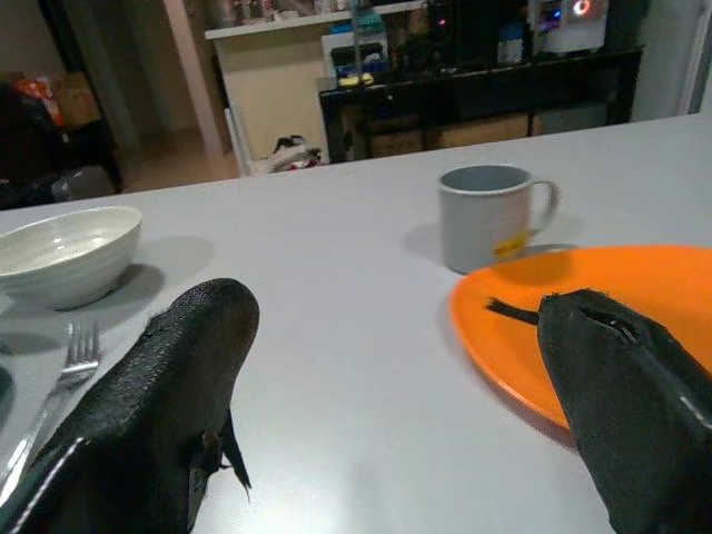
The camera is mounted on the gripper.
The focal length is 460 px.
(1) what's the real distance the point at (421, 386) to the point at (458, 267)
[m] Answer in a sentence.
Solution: The distance from the point at (421, 386) to the point at (458, 267) is 0.146 m.
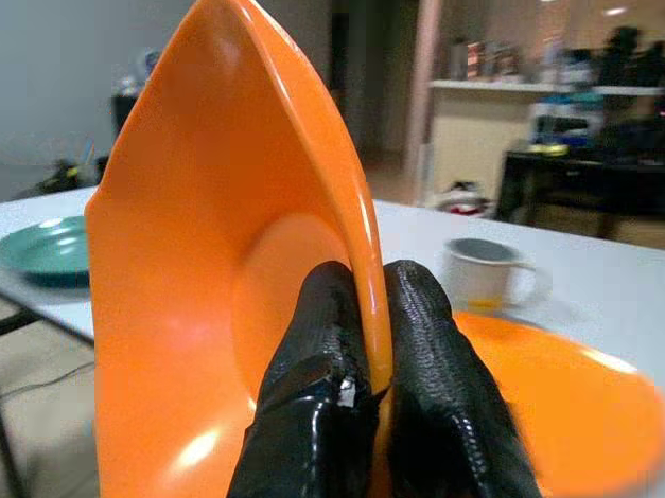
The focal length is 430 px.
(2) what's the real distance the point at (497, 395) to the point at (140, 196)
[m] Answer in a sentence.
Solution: The distance from the point at (497, 395) to the point at (140, 196) is 0.167 m.
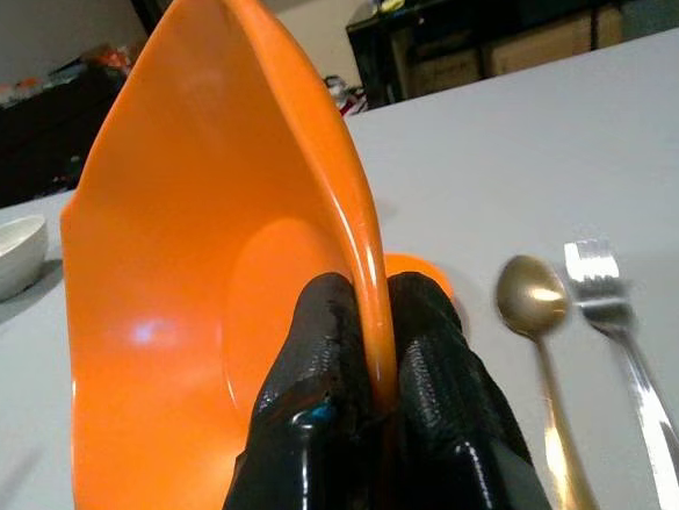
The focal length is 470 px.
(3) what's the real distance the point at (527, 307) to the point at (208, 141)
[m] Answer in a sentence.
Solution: The distance from the point at (527, 307) to the point at (208, 141) is 0.218 m.
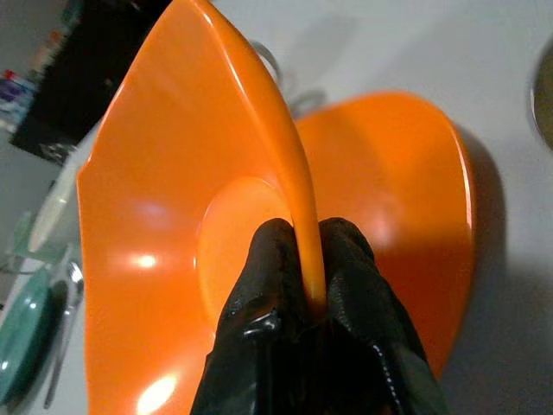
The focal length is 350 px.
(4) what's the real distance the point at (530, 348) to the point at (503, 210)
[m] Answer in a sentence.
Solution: The distance from the point at (530, 348) to the point at (503, 210) is 0.052 m.
